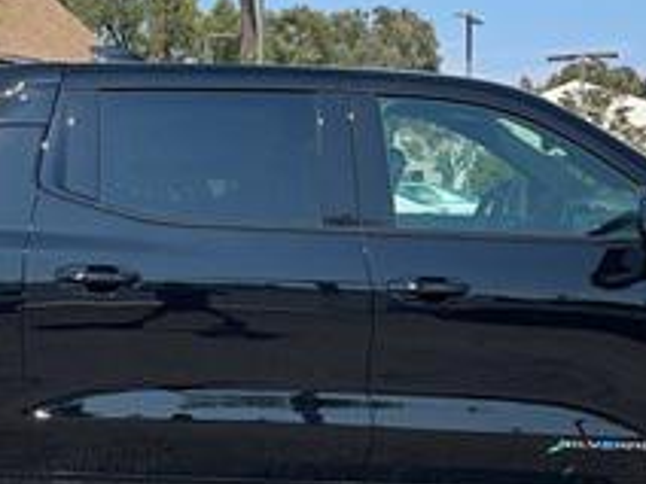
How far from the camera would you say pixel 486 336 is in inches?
185

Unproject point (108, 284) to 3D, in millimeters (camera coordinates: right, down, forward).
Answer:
(-666, 132, 4638)

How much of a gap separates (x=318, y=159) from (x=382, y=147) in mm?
214

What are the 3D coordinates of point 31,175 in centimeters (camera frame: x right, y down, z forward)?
(-94, -22, 482)

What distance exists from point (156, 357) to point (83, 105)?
2.98ft

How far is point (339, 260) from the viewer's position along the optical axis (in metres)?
4.71

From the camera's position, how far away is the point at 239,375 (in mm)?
4649

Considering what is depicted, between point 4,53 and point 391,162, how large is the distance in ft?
98.4

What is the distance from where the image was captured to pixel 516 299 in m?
4.71

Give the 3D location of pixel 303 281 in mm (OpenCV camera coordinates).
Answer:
(-63, 123, 4668)

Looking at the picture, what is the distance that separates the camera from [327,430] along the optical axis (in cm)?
467

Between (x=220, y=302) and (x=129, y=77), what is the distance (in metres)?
0.90

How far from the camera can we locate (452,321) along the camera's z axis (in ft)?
15.4

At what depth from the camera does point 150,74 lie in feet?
16.5

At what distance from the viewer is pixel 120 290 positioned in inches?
183

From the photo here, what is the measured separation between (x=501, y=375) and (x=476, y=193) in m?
0.63

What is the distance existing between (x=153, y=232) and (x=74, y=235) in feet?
0.82

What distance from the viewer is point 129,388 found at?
4644 millimetres
